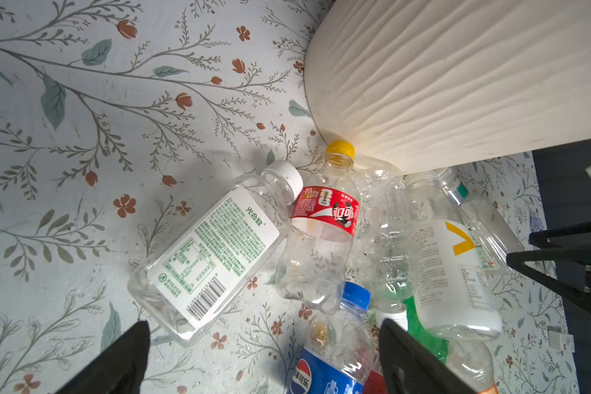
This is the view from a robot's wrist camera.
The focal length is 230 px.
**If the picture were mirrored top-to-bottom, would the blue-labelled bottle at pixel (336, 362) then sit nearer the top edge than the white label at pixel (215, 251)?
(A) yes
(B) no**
A

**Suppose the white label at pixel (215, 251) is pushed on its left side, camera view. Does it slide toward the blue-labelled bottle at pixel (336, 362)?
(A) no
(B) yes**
B

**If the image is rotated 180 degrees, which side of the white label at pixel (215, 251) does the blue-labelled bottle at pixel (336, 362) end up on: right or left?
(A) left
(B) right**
A

